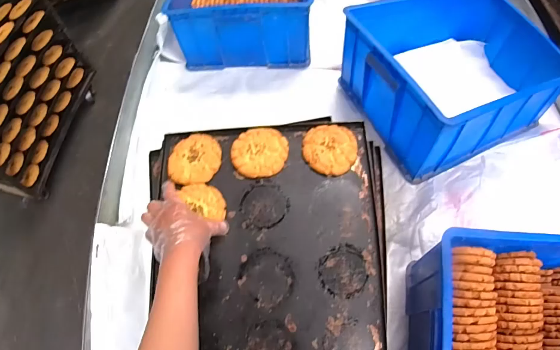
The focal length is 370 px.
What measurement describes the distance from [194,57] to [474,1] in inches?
30.57

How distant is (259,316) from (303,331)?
0.08 meters

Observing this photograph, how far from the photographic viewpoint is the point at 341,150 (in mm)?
680

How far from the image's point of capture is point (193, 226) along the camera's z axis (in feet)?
1.77

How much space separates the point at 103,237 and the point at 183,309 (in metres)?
0.31

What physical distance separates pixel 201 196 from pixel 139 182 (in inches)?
8.19

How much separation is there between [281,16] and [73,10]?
1.68 metres

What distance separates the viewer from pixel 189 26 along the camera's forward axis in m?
0.81

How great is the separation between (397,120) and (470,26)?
1.529 feet

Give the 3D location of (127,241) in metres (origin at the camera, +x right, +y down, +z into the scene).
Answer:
(-0.311, 0.131, 0.696)

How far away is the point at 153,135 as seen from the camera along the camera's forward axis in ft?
2.71

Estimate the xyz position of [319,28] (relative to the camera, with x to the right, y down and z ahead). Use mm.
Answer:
(114, -421, 998)

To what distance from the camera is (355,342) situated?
552 millimetres

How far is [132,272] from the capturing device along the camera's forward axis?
0.69 metres

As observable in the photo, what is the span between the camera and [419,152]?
2.277ft

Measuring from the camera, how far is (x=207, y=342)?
0.56 m

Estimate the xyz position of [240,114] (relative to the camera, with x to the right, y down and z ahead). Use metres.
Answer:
(-0.094, -0.143, 0.868)

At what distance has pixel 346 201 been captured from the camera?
2.119ft
